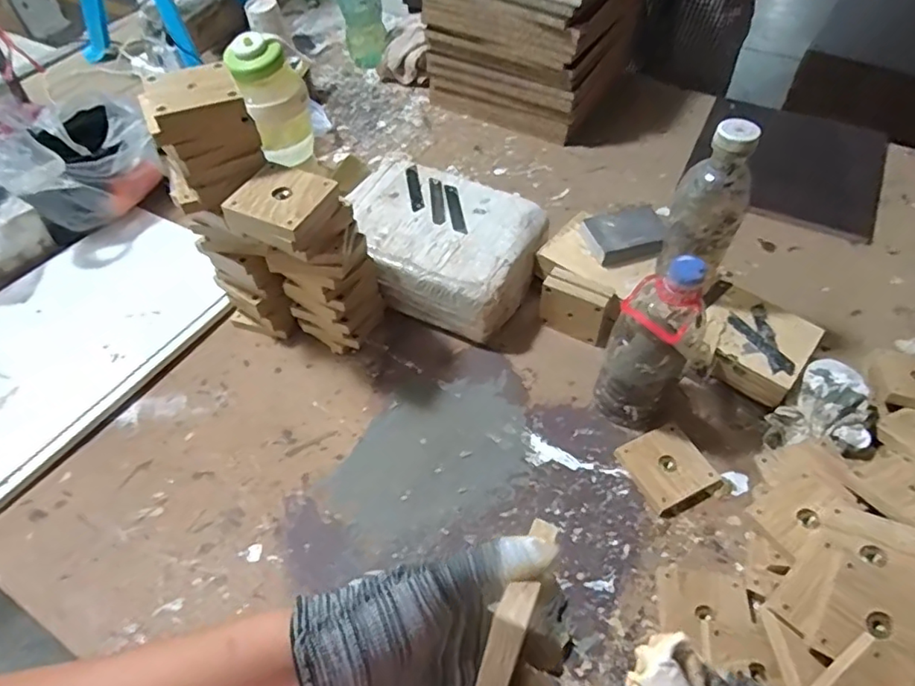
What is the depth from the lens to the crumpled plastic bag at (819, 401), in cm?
64.7
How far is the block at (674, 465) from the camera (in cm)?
63.6
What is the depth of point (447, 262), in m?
0.74
